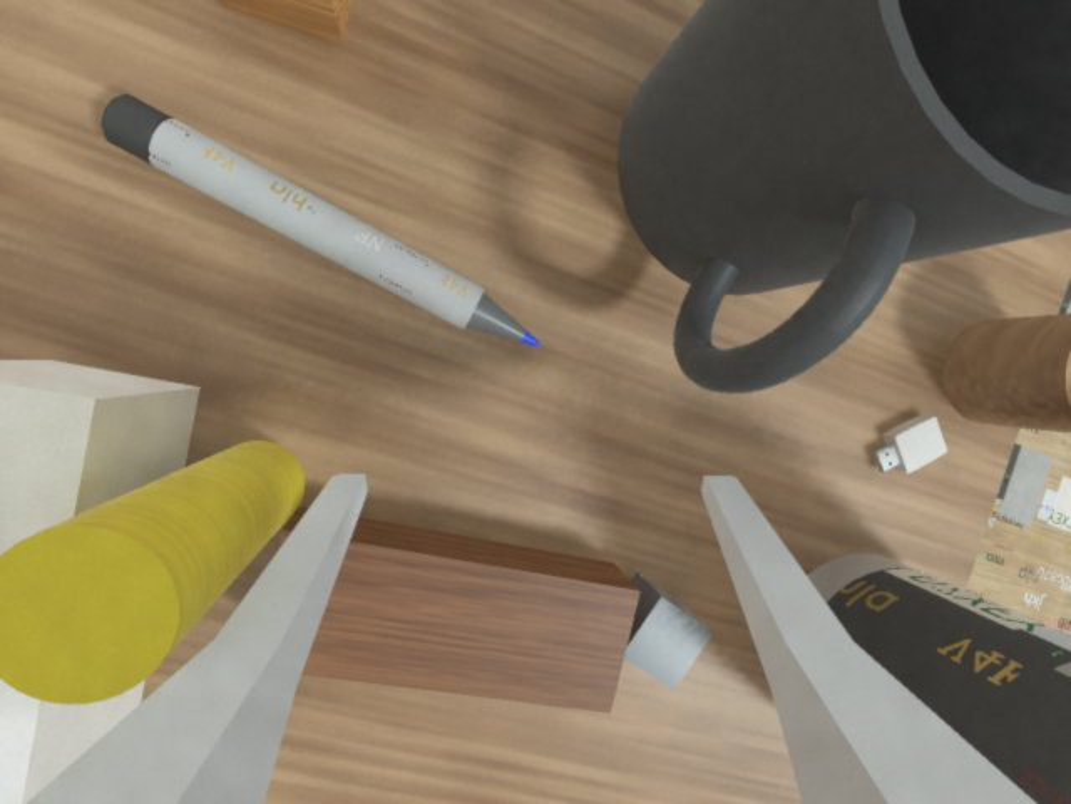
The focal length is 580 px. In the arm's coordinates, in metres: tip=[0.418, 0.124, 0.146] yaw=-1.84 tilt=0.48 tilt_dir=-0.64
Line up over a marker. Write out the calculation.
Marker: at (303, 216)
Going straight down, the gripper lands at: (506, 450)
Offset right in the picture ≈ -0.055 m
Offset up in the picture ≈ 0.065 m
Picture right, in the arm's axes = (cos(yaw), sin(yaw)) = (cos(-1.84), sin(-1.84)) = (-0.266, -0.964)
Picture up, in the arm's axes = (-sin(yaw), cos(yaw)) = (0.964, -0.266)
Move = offset right × picture right + offset up × picture up = -0.055 × (-0.266, -0.964) + 0.065 × (0.964, -0.266) = (0.077, 0.036) m
Target = tip + move = (0.418, 0.124) + (0.077, 0.036) = (0.495, 0.160) m
Length of the move = √(0.077² + 0.036²) = 0.085 m
Already lined up (within 0.02 m)? 0.085 ≥ 0.02, so no
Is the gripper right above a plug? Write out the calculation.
Plug: at (911, 444)
Going straight down, the gripper lands at: (506, 450)
Offset right in the picture ≈ 0.138 m
Offset up in the picture ≈ 0.000 m
Picture right, in the arm's axes = (cos(yaw), sin(yaw)) = (cos(-1.84), sin(-1.84)) = (-0.266, -0.964)
Picture up, in the arm's axes = (-sin(yaw), cos(yaw)) = (0.964, -0.266)
Move = offset right × picture right + offset up × picture up = 0.138 × (-0.266, -0.964) + 0.000 × (0.964, -0.266) = (-0.037, -0.133) m
Target = tip + move = (0.418, 0.124) + (-0.037, -0.133) = (0.381, -0.009) m
Length of the move = √((-0.037)² + (-0.133)²) = 0.138 m
Lined up (within 0.02 m)? 0.138 ≥ 0.02, so no
